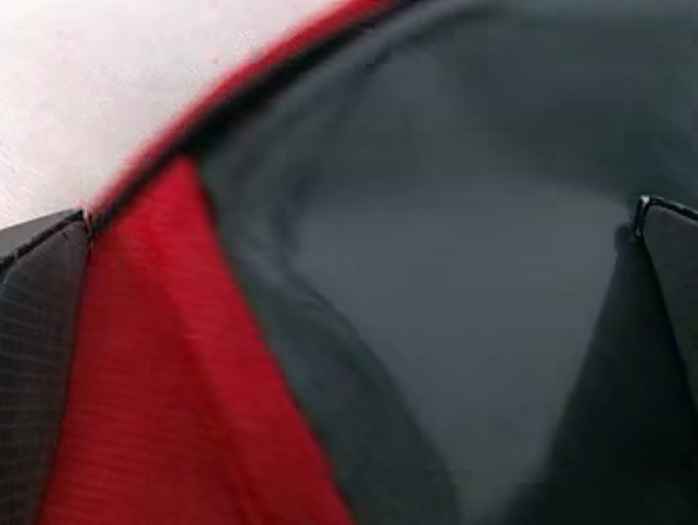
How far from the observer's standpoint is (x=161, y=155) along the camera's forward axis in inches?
3.96

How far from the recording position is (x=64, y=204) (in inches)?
4.28

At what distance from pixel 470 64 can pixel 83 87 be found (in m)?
0.055

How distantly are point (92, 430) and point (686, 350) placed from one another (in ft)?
0.208

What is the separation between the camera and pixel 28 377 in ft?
0.254

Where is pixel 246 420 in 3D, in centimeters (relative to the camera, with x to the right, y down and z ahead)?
(-1.1, 1.6, 8.7)

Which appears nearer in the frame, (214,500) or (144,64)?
(214,500)

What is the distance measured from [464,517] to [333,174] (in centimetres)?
4.1

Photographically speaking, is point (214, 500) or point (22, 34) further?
point (22, 34)

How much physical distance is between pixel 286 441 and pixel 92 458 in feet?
0.065

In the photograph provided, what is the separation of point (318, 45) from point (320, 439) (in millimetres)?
50

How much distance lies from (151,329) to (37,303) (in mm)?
15

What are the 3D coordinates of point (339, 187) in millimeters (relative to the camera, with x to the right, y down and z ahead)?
(-1, -9, 102)

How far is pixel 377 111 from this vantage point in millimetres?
105

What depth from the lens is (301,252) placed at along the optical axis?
0.324ft

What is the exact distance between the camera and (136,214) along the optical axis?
97 mm

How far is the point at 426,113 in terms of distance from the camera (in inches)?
4.17

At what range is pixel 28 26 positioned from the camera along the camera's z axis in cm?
11.9

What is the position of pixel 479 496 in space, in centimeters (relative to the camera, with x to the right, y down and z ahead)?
(1.3, 2.4, 9.2)

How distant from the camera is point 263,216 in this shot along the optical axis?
100 millimetres
